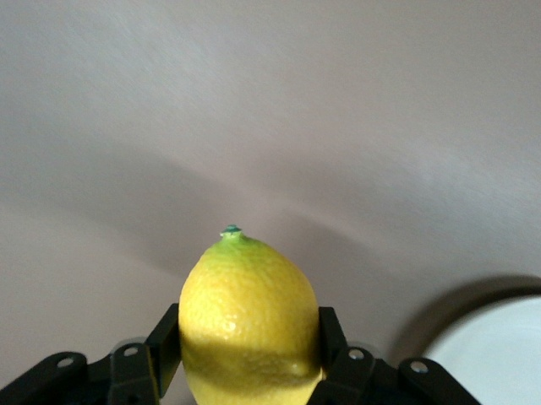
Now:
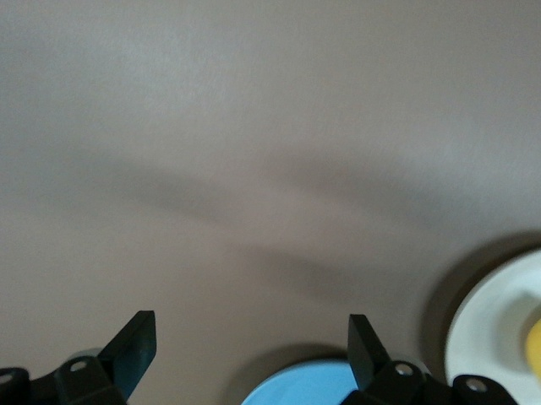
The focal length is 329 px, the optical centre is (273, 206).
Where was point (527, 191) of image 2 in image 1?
[509, 236]
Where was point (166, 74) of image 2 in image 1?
[116, 75]
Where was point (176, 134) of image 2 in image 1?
[125, 144]
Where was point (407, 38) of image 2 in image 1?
[393, 59]
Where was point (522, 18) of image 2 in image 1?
[519, 49]
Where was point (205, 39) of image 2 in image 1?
[164, 39]
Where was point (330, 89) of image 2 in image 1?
[303, 108]
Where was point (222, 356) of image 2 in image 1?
[167, 390]
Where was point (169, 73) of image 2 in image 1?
[120, 75]
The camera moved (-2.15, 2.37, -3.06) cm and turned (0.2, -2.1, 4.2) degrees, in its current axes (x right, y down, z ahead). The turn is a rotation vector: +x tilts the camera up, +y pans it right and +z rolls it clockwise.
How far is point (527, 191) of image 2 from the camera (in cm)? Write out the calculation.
In image 1: (509, 236)
Lens distortion: small
With the camera's turn undone = (509, 236) rotated by (-0.2, 2.1, -4.2) degrees = (529, 220)
Disparity in y = 220 - 191 = 29 px
Pixels from centre = 220 - 206 = 14 px
Depth = (focal length * move down - pixels from centre * move ahead) / disparity = (329 * 2.37 - 14 * (-3.06)) / 29 = (779.73 - (-42.84)) / 29 = 822.57 / 29 = 28.4 cm
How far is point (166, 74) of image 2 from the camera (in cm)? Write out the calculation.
In image 1: (116, 75)
Lens distortion: small
With the camera's turn undone = (116, 75) rotated by (-0.2, 2.1, -4.2) degrees = (122, 90)
Disparity in x = 122 - 166 = -44 px
Pixels from centre = 122 - 273 = -151 px
Depth = (focal length * move right - pixels from centre * move ahead) / disparity = (329 * (-2.15) - (-151) * (-3.06)) / (-44) = (-707.35 - 462.06) / (-44) = -1169.41 / (-44) = 26.6 cm
